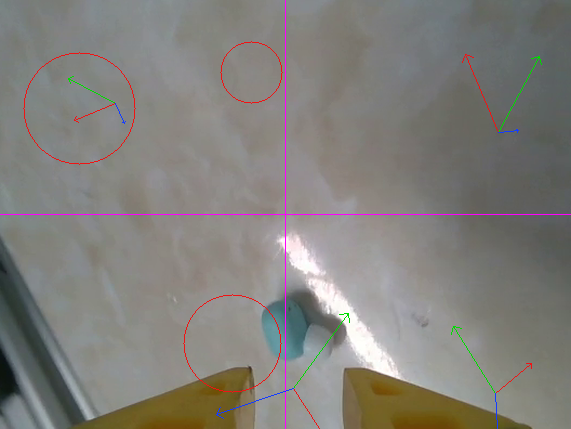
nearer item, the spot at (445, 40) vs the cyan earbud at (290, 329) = spot at (445, 40)
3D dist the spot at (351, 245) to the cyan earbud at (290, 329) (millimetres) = 36
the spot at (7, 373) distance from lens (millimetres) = 257
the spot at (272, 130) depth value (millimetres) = 155
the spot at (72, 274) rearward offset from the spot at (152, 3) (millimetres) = 43
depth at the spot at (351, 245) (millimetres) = 145
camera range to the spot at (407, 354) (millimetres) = 139
